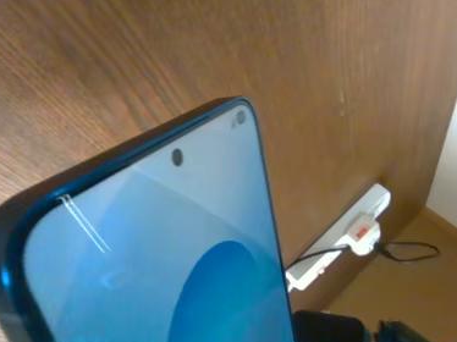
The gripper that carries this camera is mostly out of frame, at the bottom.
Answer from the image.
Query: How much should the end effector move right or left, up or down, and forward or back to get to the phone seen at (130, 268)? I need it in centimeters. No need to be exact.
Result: 2 to the left, 3 up, 2 back
